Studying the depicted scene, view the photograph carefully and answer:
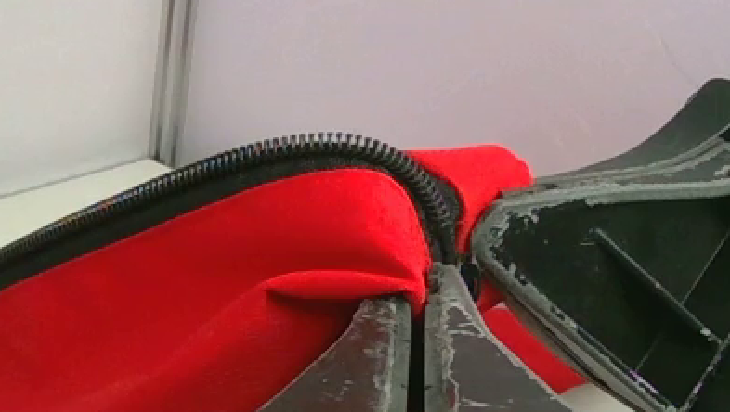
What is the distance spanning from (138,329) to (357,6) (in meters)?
0.76

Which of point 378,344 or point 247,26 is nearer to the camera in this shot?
point 378,344

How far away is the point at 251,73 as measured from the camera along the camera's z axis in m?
0.96

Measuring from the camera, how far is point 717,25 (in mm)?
677

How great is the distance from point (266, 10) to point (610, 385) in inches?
31.38

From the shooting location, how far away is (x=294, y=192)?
13.7 centimetres

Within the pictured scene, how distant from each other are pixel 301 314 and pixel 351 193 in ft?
0.07

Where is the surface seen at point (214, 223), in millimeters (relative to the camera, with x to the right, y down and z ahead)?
(-25, 3, 140)

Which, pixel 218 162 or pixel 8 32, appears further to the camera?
pixel 8 32

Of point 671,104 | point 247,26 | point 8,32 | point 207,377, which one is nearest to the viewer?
point 207,377

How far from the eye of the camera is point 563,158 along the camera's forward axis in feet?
2.56

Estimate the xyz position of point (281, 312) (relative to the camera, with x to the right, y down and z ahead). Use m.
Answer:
(-0.013, 0.017, 0.129)

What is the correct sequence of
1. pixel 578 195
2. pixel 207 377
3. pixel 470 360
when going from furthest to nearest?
pixel 578 195 → pixel 207 377 → pixel 470 360

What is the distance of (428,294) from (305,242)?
22 mm

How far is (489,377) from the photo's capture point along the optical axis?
3.63 inches

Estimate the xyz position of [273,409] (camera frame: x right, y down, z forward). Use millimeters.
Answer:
(-9, 21, 83)

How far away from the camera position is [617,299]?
0.19 metres

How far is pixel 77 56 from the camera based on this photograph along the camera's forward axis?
2.945ft

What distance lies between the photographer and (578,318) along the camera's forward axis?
18.9cm

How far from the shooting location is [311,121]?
934 mm

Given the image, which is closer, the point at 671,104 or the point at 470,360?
the point at 470,360

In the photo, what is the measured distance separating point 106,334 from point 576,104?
678 millimetres

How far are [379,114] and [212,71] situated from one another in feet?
0.79
